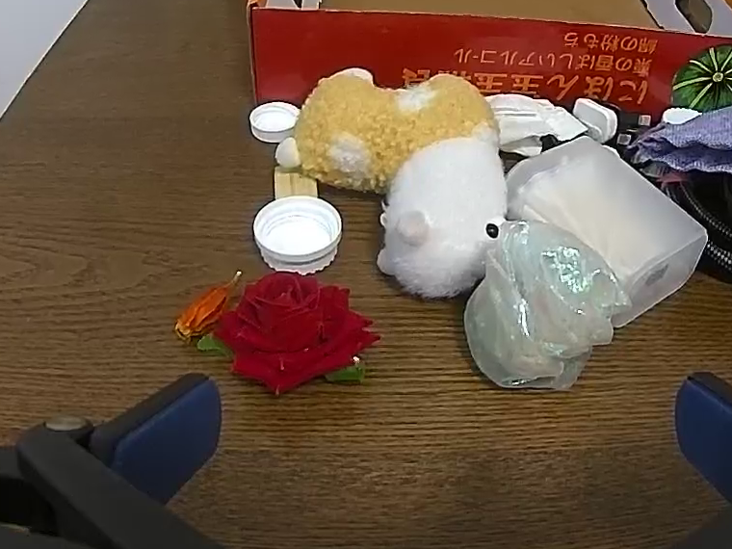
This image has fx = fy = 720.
**With the camera turning rightward, would whatever is at the centre of the current view leave the shot earlier or later than the crumpled shiny bag near (538, 315)?**
Earlier.

**Suppose another picture is butted against this photo's right edge. Is the frosted plastic container near (611, 214) nearer that shared border than the opposite edge?**
Yes.

**Of the right or left border of the picture, which does the crumpled shiny bag near (538, 315) sit away from?**
Left.

